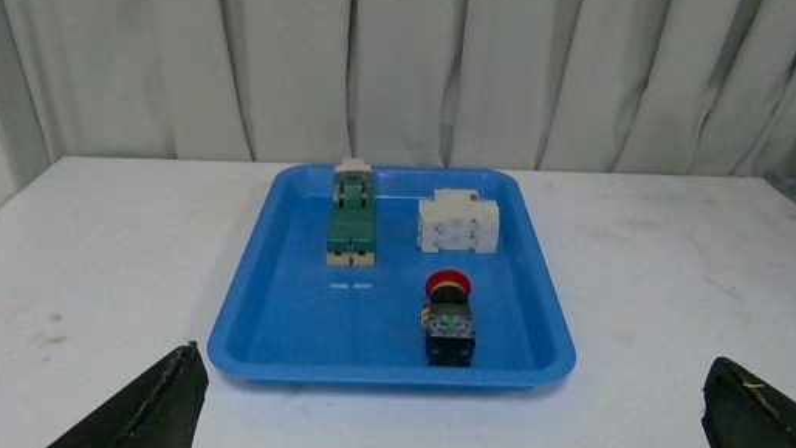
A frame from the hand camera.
Does the width of the white blocky component at (459, 220) exceed 5 cm? Answer in JSON.
=> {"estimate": true}
What is the distance between the camera and the white blocky component at (459, 220) (cm)? Answer in JSON.
=> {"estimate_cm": 58.1}
Quick check: how far is the white blocky component at (459, 220) from the blue tray at (301, 320) (cm)? Answer in JSON.
=> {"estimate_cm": 17.6}
